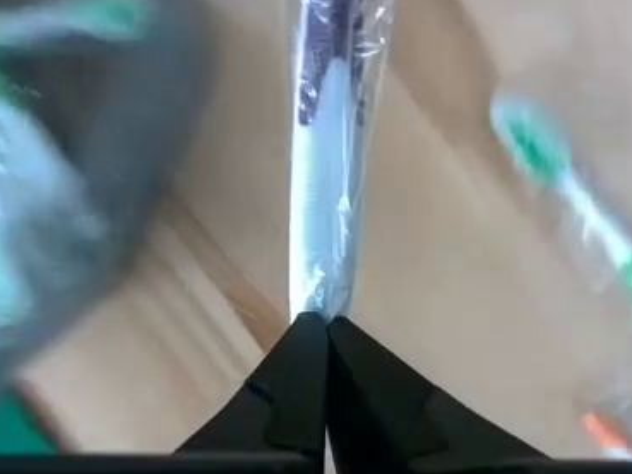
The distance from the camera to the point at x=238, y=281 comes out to 0.200 meters.
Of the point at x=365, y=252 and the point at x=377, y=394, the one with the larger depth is the point at x=365, y=252.
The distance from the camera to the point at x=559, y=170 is 0.185 meters.
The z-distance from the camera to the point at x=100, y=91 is 0.188 meters.
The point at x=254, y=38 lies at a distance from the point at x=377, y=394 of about 0.147 meters.
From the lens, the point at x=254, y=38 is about 0.188 meters away.
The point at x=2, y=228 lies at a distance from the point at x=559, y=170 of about 0.172 meters.
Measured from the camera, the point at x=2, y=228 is 0.153 meters away.
